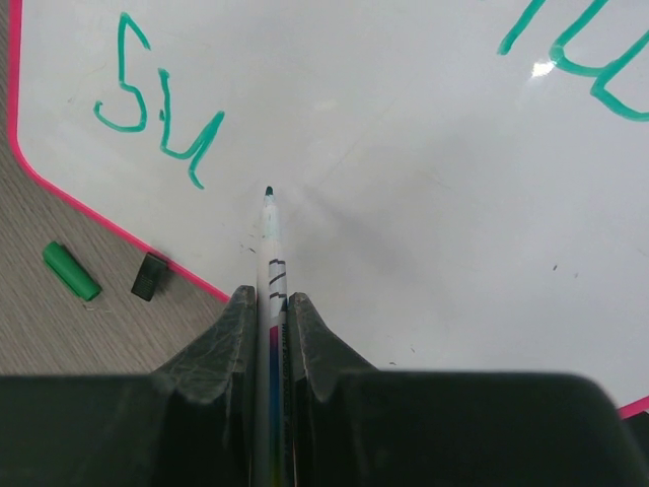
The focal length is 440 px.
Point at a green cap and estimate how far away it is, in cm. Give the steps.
Pixel: (59, 261)
Edge pixels: (46, 246), (93, 296)
Size in the image = √((93 - 46)² + (296 - 246)²) = 69 px
Actual size ≈ 4.2 cm
Depth = focal length · actual size / size in the image = 440 · 4.2 / 69 = 26.8 cm
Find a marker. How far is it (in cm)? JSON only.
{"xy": [271, 461], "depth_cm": 9.4}
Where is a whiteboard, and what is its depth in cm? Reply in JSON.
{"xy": [477, 139], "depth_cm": 16.0}
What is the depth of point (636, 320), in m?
0.178
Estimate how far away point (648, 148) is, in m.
0.144
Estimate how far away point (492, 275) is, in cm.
18.8
